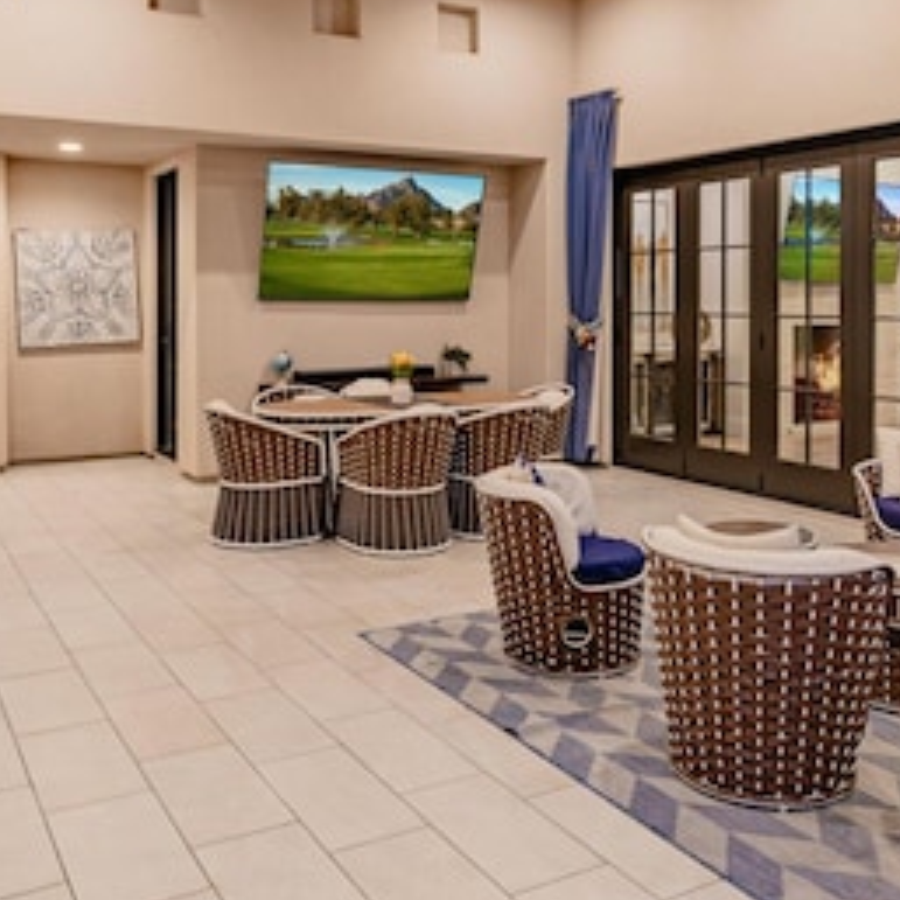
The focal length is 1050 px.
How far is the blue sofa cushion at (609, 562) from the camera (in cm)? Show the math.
Endpoints: (576, 559), (645, 559)
True span ≈ 27.3 cm
Span in pixels = 645 - 576 = 69 px
Distance = focal length * true span / span in pixels = 1050 * 27.3 / 69 = 415.4 cm
